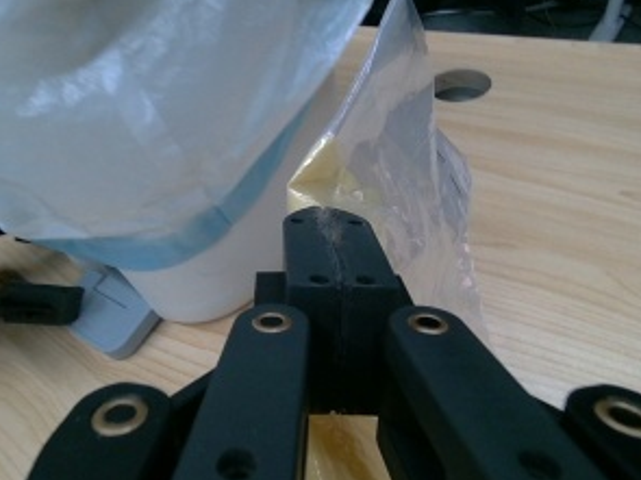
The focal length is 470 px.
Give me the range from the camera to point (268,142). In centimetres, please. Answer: It's roughly 19.7 cm from the lens.
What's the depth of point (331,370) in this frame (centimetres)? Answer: It's 8.5 cm away.
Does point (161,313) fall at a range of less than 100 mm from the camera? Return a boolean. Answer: false
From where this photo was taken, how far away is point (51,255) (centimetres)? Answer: Somewhere near 33.3 cm.
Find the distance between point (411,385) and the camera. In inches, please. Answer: It's about 2.7 in away.
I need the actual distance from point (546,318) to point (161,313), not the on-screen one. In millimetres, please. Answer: Just about 199 mm.
